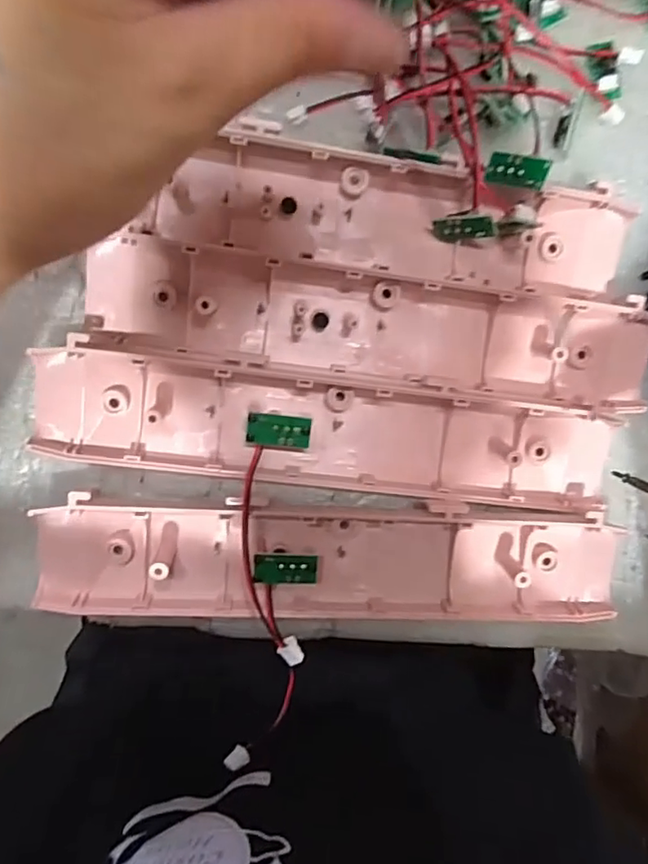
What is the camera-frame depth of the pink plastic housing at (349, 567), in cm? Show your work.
Edge pixels: (39, 552), (612, 574)
Actual size across the view ≈ 27.0 cm
Apparent size = √((612 − 39)² + (574 − 552)²) = 573 px
Focal length ≈ 570 px
Distance = focal length × actual size / apparent size = 570 × 27.0 / 573 = 26.9 cm
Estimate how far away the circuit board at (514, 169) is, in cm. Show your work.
Edge pixels: (486, 166), (548, 175)
Actual size across the view ≈ 2.9 cm
Apparent size = √((548 − 486)² + (175 − 166)²) = 63 px
Distance = focal length × actual size / apparent size = 570 × 2.9 / 63 = 26.2 cm
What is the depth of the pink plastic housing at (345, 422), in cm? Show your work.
Edge pixels: (32, 396), (602, 469)
Actual size across the view ≈ 27.4 cm
Apparent size = √((602 − 32)² + (469 − 396)²) = 575 px
Distance = focal length × actual size / apparent size = 570 × 27.4 / 575 = 27.2 cm
